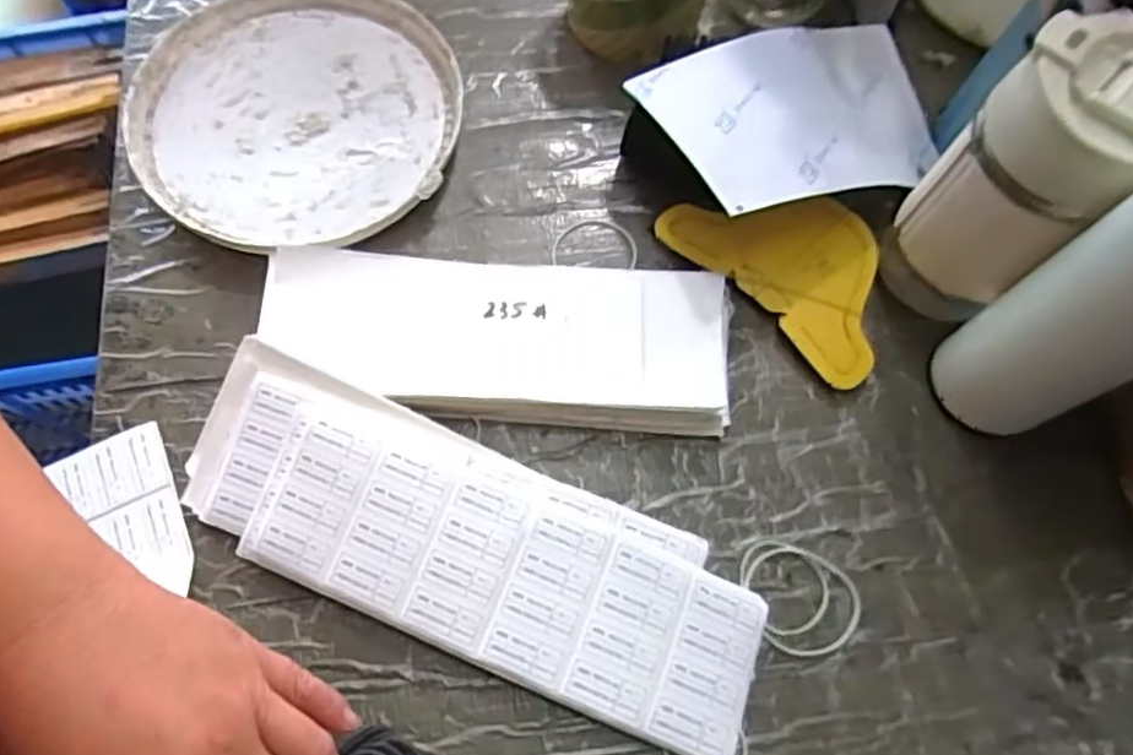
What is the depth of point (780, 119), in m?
0.447
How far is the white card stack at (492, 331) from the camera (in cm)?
43.7
